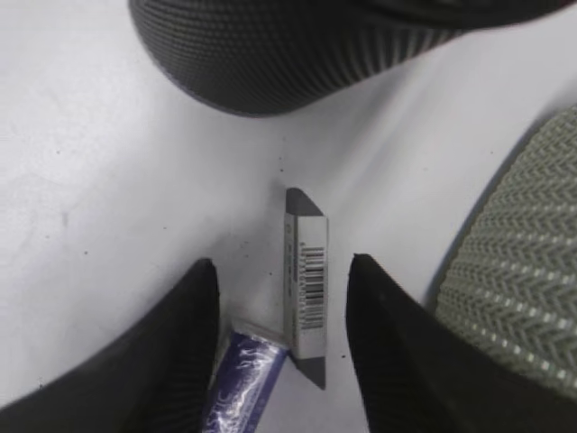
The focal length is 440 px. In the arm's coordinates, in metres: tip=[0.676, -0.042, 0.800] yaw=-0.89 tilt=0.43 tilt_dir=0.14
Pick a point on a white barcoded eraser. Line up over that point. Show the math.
White barcoded eraser: at (306, 280)
Spot straight below the gripper: (263, 269)
Offset right in the image ≈ 0.012 m
Offset up in the image ≈ -0.001 m
Image right, in the arm's axes = (cos(yaw), sin(yaw)) = (cos(-0.89), sin(-0.89)) = (0.629, -0.777)
Image up, in the arm's axes = (-sin(yaw), cos(yaw)) = (0.777, 0.629)
Move = offset right · image right + offset up · image up = 0.012 · (0.629, -0.777) + (-0.001) · (0.777, 0.629) = (0.007, -0.010) m
Goal = tip + move = (0.676, -0.042) + (0.007, -0.010) = (0.683, -0.052) m
Length of the move = √(0.007² + (-0.010)²) = 0.012 m
Lined up before moving (within 0.02 m)? 0.012 < 0.02, so yes
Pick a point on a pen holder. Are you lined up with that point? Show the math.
Pen holder: at (270, 45)
Spot straight below the gripper: (263, 269)
Offset right in the image ≈ -0.013 m
Offset up in the image ≈ 0.054 m
Image right, in the arm's axes = (cos(yaw), sin(yaw)) = (cos(-0.89), sin(-0.89)) = (0.629, -0.777)
Image up, in the arm's axes = (-sin(yaw), cos(yaw)) = (0.777, 0.629)
Move = offset right · image right + offset up · image up = -0.013 · (0.629, -0.777) + 0.054 · (0.777, 0.629) = (0.034, 0.044) m
Goal = tip + move = (0.676, -0.042) + (0.034, 0.044) = (0.710, 0.002) m
Length of the move = √(0.034² + 0.044²) = 0.056 m
Lined up (within 0.02 m)? 0.056 ≥ 0.02, so no
